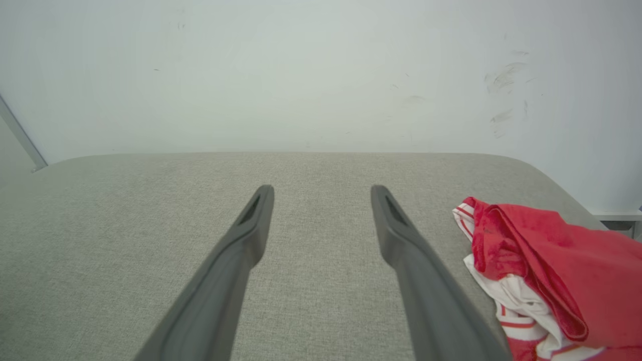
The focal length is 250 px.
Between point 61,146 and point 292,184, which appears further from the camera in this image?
point 61,146

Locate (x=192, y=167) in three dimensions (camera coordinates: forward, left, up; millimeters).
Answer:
(470, 247, 19)

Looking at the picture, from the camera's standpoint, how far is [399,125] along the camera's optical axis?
616mm

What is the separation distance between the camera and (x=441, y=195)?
0.352 m

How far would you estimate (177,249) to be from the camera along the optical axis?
288mm

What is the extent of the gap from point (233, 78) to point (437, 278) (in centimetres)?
65.4

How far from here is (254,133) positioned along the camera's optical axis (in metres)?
0.673

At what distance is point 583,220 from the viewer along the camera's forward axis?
311 mm

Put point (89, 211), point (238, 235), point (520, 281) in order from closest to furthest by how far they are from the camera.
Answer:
point (238, 235), point (520, 281), point (89, 211)

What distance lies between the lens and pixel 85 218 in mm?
347

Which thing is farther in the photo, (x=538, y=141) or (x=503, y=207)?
(x=538, y=141)

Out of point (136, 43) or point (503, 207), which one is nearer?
point (503, 207)

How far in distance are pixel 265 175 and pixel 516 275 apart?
0.357m

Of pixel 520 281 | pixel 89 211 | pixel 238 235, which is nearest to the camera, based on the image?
pixel 238 235

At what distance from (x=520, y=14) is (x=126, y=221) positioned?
792 mm

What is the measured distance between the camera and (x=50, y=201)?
39.7cm

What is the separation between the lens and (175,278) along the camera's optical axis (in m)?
0.257

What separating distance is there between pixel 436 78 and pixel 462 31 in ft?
0.329

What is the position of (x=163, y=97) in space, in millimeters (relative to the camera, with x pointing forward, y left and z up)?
(654, 426, 217)

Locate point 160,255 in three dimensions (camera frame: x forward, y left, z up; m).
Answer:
(0.281, 0.186, -0.092)

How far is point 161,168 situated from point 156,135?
314mm

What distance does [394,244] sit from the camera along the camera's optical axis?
3.17 inches

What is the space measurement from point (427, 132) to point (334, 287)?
0.507 m
